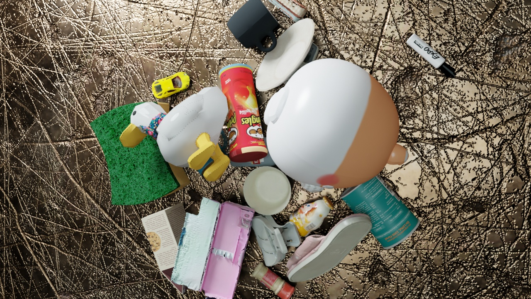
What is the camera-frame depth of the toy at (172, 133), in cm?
84.8
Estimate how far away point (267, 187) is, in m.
0.883
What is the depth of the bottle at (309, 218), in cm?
89.3
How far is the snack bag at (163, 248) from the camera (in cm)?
97.1
